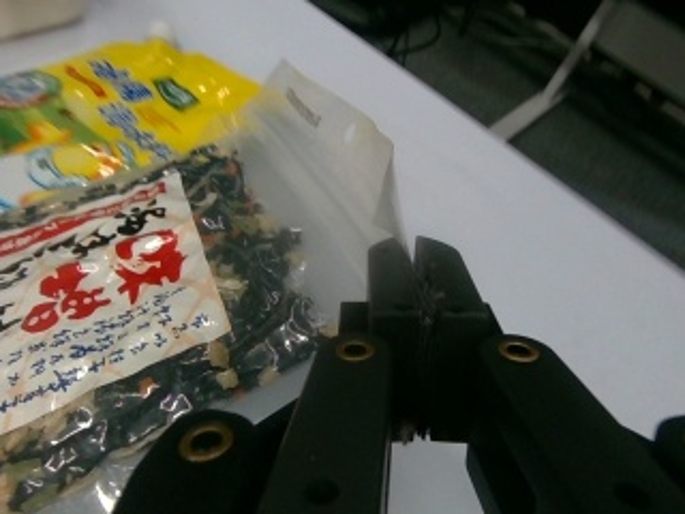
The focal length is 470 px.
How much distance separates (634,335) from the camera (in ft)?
1.009

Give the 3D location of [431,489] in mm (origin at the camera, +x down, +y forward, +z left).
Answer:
(115, 227, -44)

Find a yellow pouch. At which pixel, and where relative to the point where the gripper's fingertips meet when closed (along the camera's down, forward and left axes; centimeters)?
[71, 108], offset (-9.7, 17.7, 17.8)

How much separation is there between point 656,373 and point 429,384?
29.1 cm

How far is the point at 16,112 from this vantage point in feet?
0.904

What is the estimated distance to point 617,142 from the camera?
1.580 meters

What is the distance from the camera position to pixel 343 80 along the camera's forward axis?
0.398m

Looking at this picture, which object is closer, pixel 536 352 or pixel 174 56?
pixel 536 352

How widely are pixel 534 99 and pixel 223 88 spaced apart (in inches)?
58.16

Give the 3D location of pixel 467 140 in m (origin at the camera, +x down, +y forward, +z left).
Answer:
(-0.098, 0.387, -0.106)

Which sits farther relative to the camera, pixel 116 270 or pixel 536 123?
pixel 536 123

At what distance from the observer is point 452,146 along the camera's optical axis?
0.379m

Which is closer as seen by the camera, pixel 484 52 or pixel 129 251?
pixel 129 251

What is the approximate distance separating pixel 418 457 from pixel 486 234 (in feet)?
0.545

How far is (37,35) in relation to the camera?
0.349 m

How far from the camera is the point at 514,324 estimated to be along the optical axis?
0.958 feet

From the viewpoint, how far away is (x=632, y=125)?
164.9 cm

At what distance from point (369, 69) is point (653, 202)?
1411 millimetres
